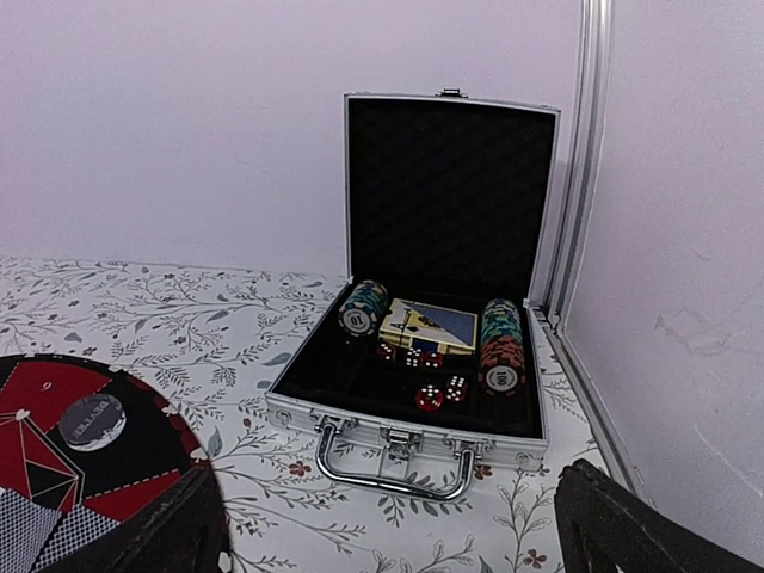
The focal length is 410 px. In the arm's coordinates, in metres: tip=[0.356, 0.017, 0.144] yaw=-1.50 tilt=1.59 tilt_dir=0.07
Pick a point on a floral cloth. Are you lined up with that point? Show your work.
Floral cloth: pixel (208, 334)
Spot straight below the gripper: below the image
Offset right in the image ≈ -0.180 m
Offset up in the image ≈ 0.280 m
Image right, in the arm's axes = (cos(yaw), sin(yaw)) = (cos(-1.50), sin(-1.50)) = (0.071, -0.997)
Image up, in the arm's axes = (-sin(yaw), cos(yaw)) = (0.997, 0.071)
Move = offset right · image right + offset up · image up = -0.180 · (0.071, -0.997) + 0.280 · (0.997, 0.071) = (0.266, 0.199) m
Target = tip + move = (0.356, 0.017) + (0.266, 0.199) = (0.622, 0.216) m
Distance to move = √(0.266² + 0.199²) = 0.332 m
Lined up (within 0.02 m)? 0.332 ≥ 0.02, so no
